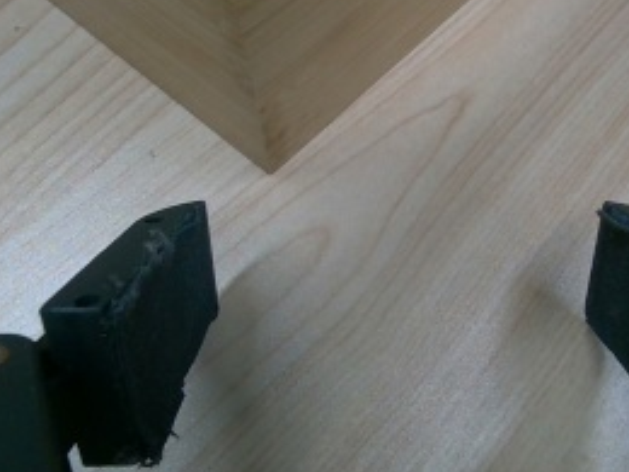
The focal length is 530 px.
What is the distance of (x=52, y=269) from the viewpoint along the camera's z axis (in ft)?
0.360

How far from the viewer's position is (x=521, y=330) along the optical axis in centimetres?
10.0

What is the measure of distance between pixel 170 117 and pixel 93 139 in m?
0.017

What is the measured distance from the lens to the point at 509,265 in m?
0.106

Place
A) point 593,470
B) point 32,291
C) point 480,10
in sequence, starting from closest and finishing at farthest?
point 593,470 < point 32,291 < point 480,10

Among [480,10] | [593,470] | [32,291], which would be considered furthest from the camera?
[480,10]

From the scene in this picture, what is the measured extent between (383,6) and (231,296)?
0.220ft

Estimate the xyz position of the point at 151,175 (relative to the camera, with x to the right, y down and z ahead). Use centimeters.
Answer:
(-3.5, -1.3, 11.8)

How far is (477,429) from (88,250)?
0.084 metres

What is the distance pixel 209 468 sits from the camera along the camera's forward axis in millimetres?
92

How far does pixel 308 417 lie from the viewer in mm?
95

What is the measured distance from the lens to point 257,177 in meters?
0.117

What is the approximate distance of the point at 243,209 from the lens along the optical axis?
11.4 cm

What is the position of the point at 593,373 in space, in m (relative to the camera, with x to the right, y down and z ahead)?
(0.054, 0.027, 0.095)

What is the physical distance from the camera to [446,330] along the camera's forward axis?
0.101 metres

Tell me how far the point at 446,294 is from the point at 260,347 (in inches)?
1.50

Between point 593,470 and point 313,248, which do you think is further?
point 313,248

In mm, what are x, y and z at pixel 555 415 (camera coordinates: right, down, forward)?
(45, 33, 92)

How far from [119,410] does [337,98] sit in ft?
0.259

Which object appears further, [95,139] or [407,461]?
[95,139]

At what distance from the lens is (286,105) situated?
104 mm

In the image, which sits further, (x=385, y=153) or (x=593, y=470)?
(x=385, y=153)

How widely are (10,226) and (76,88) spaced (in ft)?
0.121
